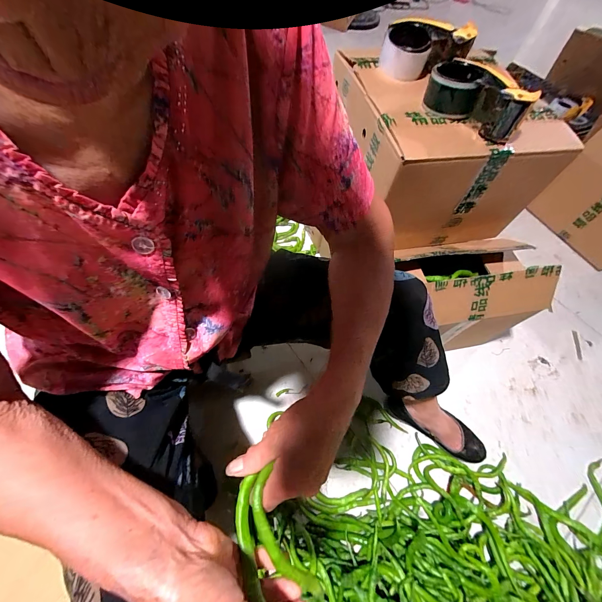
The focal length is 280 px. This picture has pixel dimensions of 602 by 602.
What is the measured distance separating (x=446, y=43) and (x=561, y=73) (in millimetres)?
1409

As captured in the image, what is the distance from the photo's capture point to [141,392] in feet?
1.20

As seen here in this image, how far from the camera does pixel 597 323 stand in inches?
35.86

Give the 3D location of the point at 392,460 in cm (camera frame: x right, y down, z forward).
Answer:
(20.8, 36.4, 63.9)

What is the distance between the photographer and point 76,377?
0.35 m

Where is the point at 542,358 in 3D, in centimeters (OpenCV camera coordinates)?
(69.0, 16.4, 80.3)

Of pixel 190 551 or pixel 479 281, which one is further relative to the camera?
pixel 479 281

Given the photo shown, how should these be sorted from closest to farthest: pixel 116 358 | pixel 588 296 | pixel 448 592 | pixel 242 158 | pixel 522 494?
pixel 242 158 → pixel 116 358 → pixel 448 592 → pixel 522 494 → pixel 588 296

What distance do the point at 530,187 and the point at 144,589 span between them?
2.786 feet

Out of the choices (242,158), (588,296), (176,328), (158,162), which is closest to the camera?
(158,162)

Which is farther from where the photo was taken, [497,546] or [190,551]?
[497,546]

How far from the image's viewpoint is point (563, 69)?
1358 mm

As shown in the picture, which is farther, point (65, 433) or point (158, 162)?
point (65, 433)

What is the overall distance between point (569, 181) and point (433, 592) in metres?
1.28

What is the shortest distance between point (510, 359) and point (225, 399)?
81.3cm

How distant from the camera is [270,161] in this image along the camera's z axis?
25.3 centimetres

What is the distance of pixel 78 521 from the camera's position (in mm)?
200

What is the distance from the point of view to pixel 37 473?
0.21 m

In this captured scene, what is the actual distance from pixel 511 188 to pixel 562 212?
60.5 centimetres

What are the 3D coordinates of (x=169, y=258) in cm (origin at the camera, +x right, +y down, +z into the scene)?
(-11.2, -3.6, 23.8)

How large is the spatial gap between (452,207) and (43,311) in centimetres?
64.1

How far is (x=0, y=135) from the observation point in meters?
0.14

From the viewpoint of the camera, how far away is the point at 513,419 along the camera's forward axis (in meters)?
0.72
